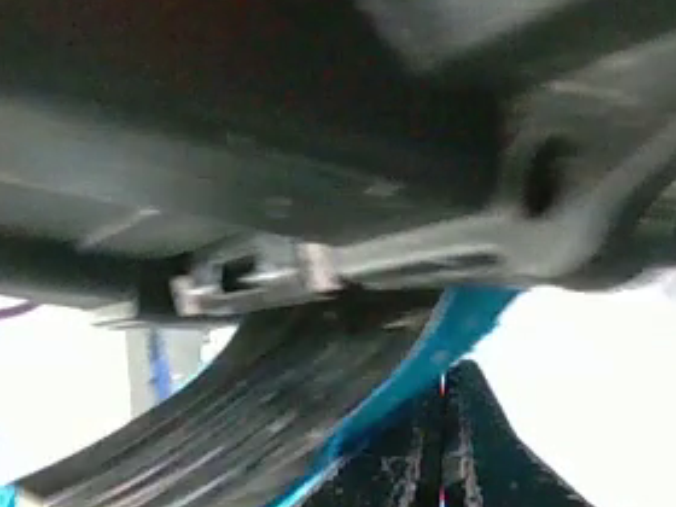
Input: the spot at (276, 252) vs the spot at (114, 382), which is further away
Output: the spot at (114, 382)
Input: Depth to the spot at (667, 1), please. (Unit: meters) Round it.
Output: 0.06 m
Input: Quick one: depth of the spot at (491, 228), in meters? Round it.
Output: 0.08 m
